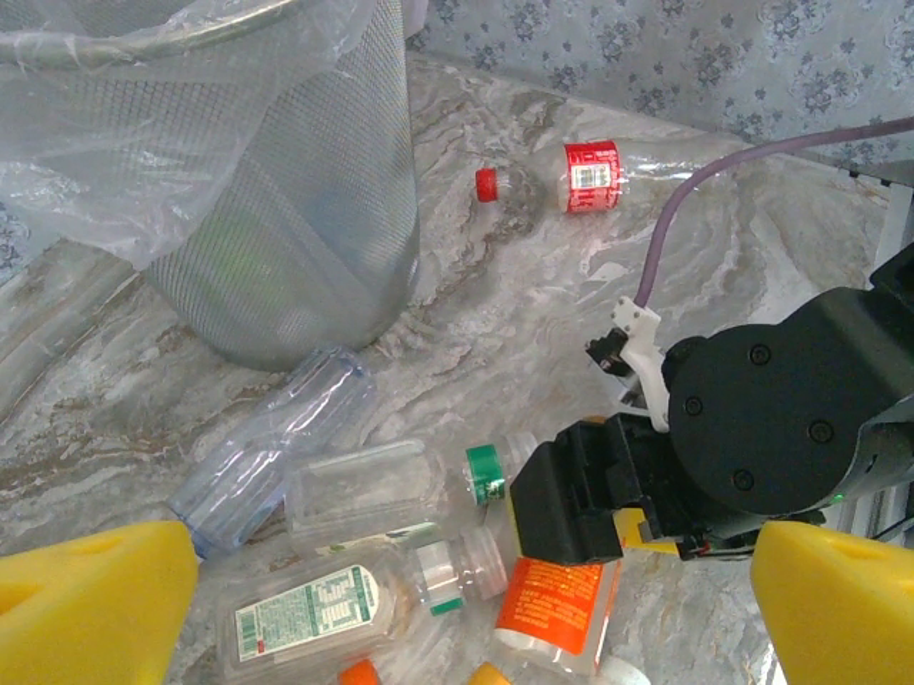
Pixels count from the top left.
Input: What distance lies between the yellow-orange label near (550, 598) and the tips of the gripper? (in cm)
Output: 23.1
